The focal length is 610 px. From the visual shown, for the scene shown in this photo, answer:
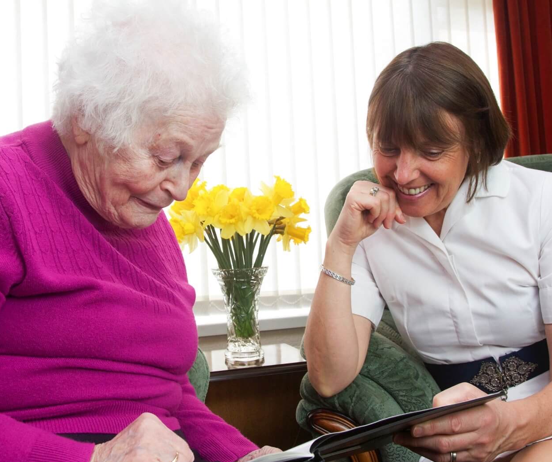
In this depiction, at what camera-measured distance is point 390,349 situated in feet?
4.76

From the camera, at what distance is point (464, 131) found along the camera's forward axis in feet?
4.20

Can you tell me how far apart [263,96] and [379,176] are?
4.15 ft

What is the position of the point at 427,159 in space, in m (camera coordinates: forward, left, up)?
(1.27, -0.32, 0.15)

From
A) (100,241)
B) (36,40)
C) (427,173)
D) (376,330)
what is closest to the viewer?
(100,241)

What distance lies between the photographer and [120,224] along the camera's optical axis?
1018 mm

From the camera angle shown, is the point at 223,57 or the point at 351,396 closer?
the point at 223,57

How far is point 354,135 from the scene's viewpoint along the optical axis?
2.63 metres

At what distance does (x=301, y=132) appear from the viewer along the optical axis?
8.43 ft

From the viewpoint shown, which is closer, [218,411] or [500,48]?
[218,411]

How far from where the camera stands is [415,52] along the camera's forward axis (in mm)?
1316

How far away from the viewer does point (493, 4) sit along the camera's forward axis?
2781 mm

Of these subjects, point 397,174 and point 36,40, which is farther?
point 36,40

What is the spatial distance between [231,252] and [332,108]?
41.4 inches

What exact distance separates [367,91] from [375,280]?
4.62 ft

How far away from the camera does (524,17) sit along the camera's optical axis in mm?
2792

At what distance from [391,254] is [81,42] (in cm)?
83

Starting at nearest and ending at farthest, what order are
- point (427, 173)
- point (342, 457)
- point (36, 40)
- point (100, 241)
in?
point (342, 457)
point (100, 241)
point (427, 173)
point (36, 40)

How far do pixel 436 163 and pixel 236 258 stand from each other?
743mm

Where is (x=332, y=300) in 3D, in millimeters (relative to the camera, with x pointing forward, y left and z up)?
(1325, -123, -153)

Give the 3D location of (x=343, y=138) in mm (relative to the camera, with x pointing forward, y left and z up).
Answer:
(2631, -291, 401)

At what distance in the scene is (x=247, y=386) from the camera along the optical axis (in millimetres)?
1950

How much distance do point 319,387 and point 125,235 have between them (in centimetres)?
58
